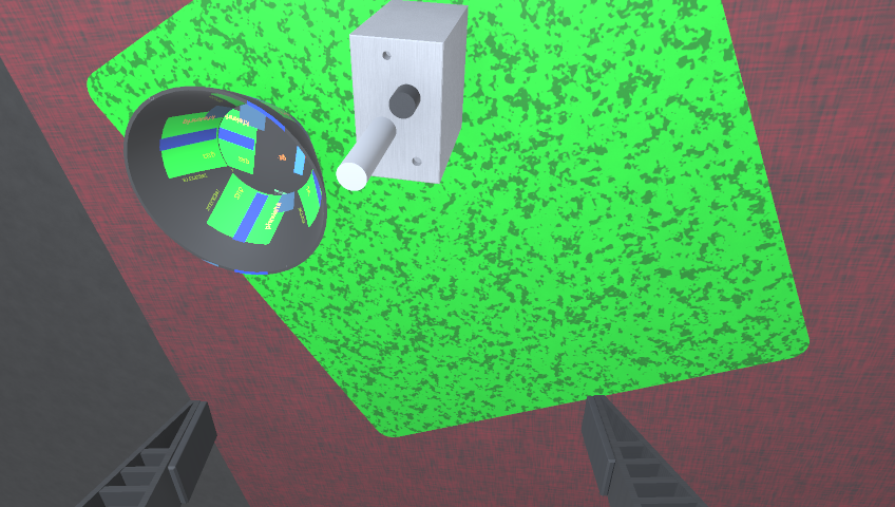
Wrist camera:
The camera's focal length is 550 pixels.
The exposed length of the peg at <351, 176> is 5 centimetres.
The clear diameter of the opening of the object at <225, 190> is 13 centimetres.
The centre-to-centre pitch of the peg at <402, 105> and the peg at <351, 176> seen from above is 2 centimetres.
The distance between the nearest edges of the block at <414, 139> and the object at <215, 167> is 3 centimetres.
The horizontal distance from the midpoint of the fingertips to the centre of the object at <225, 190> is 16 centimetres.
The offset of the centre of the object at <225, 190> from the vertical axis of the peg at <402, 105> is 14 centimetres.
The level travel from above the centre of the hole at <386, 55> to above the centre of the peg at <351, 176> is 4 centimetres.
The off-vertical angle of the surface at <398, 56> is 90°.
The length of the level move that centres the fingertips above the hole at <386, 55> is 6 centimetres.
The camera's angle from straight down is 37°.
